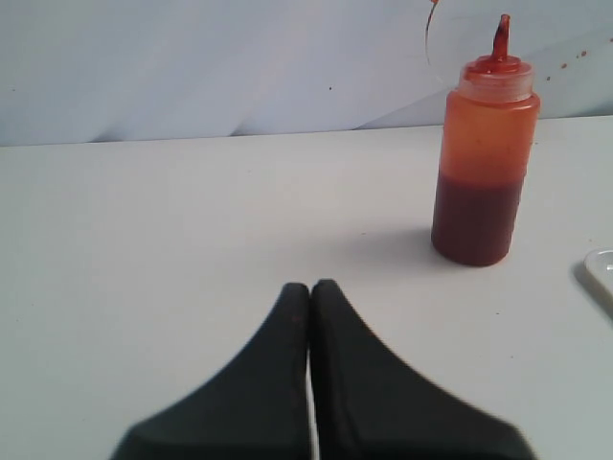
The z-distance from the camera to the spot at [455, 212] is 16.3in.
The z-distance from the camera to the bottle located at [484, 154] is 15.0in.
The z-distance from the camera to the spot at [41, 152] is 27.0in.
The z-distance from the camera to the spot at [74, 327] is 15.2in.
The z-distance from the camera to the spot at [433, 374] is 13.0in.
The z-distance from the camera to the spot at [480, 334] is 14.2in.
